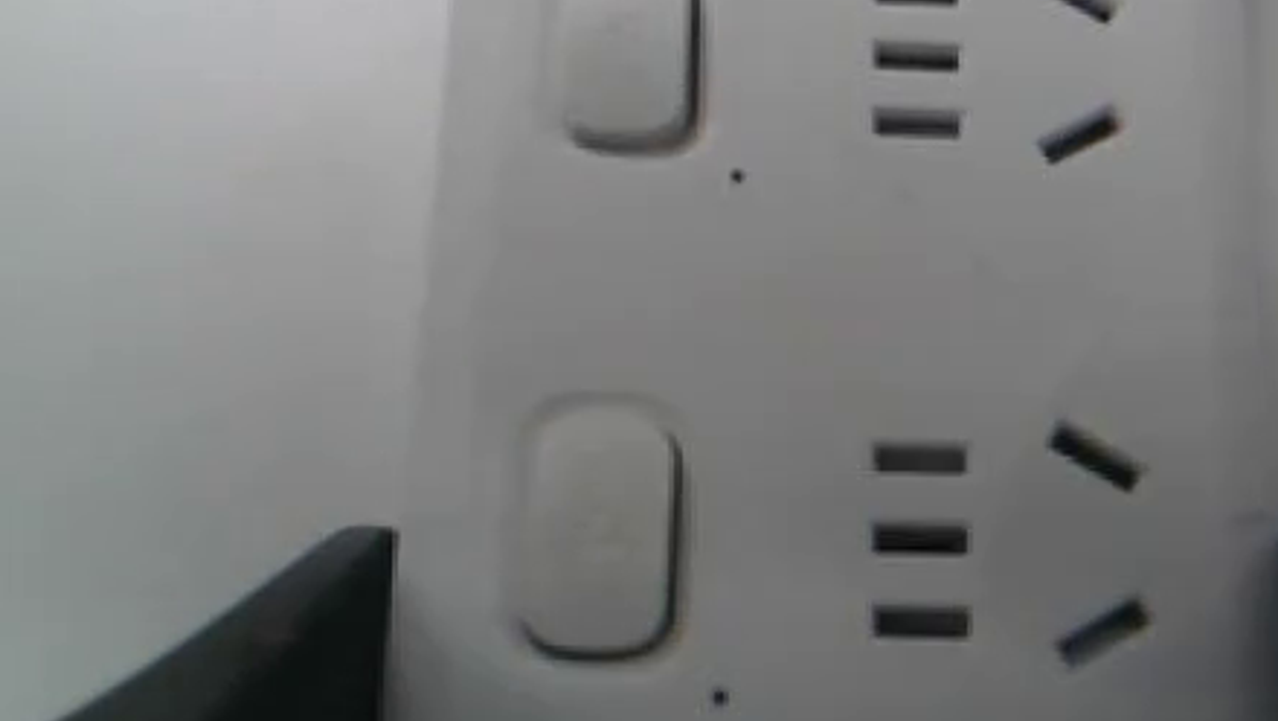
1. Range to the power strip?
11.2 cm
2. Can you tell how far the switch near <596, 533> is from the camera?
10.5 cm
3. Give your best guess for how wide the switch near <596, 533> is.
1.1 cm
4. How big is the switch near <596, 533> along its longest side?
1.8 cm
